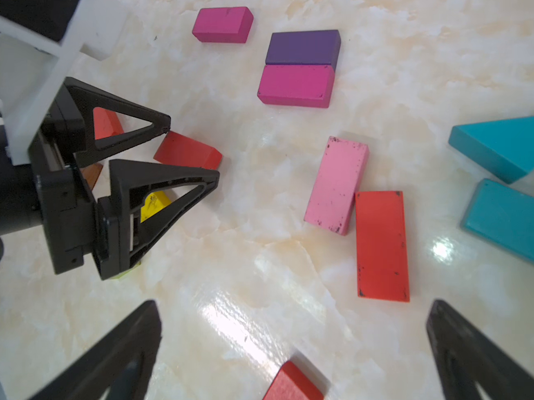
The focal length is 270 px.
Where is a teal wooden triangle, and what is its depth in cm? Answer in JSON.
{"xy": [512, 145], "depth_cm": 14.4}
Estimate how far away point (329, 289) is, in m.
0.19
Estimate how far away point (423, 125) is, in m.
0.19
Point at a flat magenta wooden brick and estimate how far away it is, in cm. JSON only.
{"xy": [296, 84], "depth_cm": 22.1}
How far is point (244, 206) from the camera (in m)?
0.23
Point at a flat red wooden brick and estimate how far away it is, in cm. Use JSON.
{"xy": [381, 245], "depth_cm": 16.9}
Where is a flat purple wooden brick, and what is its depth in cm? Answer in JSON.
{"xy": [303, 48], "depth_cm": 22.7}
